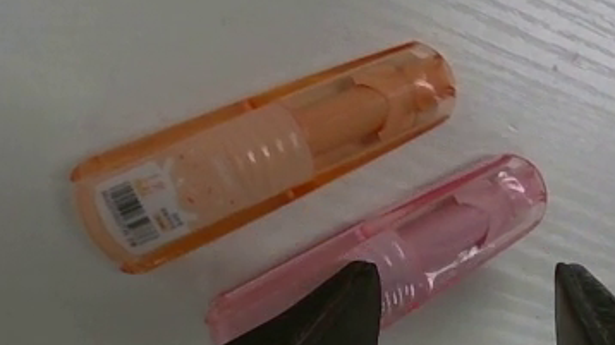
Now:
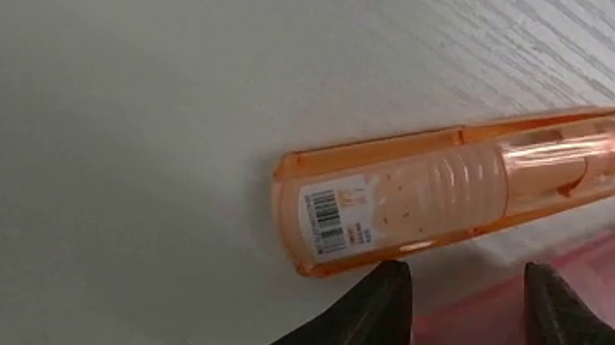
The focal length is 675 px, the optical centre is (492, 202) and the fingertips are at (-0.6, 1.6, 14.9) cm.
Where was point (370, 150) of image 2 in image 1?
[162, 135]
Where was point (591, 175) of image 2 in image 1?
[398, 115]
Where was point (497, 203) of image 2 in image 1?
[304, 161]
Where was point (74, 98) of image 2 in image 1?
out of view
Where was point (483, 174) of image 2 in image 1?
[279, 135]
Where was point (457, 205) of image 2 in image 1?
[262, 170]
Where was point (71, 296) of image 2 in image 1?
out of view
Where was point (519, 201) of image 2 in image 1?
[328, 155]
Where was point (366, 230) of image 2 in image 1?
[174, 214]
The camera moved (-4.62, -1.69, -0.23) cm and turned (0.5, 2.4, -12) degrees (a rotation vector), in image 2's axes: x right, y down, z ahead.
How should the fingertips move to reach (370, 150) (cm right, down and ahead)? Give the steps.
In image 1: (162, 135)
Lens distortion: small
Corrected for the turn = (162, 135) rotated by (-0.5, -2.4, 12) degrees = (148, 68)
Shift in x = 148 - 370 = -222 px
Pixels from centre = 148 - 492 = -344 px
Depth = (focal length * move right - pixels from centre * move ahead) / shift = (675 * (-4.62) - (-344) * (-0.23)) / (-222) = (-3118.5 - 79.12) / (-222) = -3197.62 / (-222) = 14.4 cm
Right of the camera = (x - centre x) * depth / focal length = (370 - 492) * 14.4 / 675 = -2.6 cm
Down from the camera = (y - centre y) * depth / focal length = (150 - 202) * 14.4 / 675 = -1.1 cm
Offset = (right, down, depth) - fingertips = (-2.6, -1.1, 14.4) - (-0.6, 1.6, 14.9) = (-2.0, -2.7, -0.5) cm
Would closing now pinch that exact spot? no
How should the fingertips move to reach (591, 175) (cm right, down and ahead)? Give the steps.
In image 1: (398, 115)
Lens distortion: small
Corrected for the turn = (398, 115) rotated by (-0.5, -2.4, 12) degrees = (389, 100)
Shift in x = 389 - 591 = -202 px
Pixels from centre = 389 - 492 = -103 px
Depth = (focal length * move right - pixels from centre * move ahead) / shift = (675 * (-4.62) - (-103) * (-0.23)) / (-202) = (-3118.5 - 23.69) / (-202) = -3142.19 / (-202) = 15.6 cm
Right of the camera = (x - centre x) * depth / focal length = (591 - 492) * 15.6 / 675 = 2.3 cm
Down from the camera = (y - centre y) * depth / focal length = (175 - 202) * 15.6 / 675 = -0.6 cm
Offset = (right, down, depth) - fingertips = (2.3, -0.6, 15.6) - (-0.6, 1.6, 14.9) = (2.9, -2.2, 0.7) cm
Would closing now pinch that exact spot? no
